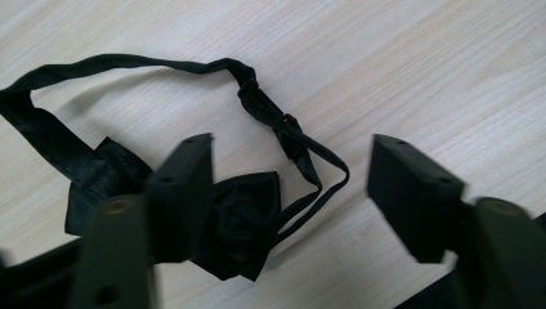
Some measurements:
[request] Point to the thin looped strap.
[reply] (x=129, y=61)
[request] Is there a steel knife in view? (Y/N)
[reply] N
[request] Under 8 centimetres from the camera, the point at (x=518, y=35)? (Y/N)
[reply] N
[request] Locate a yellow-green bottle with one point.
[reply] not in view
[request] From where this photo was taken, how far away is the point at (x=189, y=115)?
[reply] 14.1 centimetres
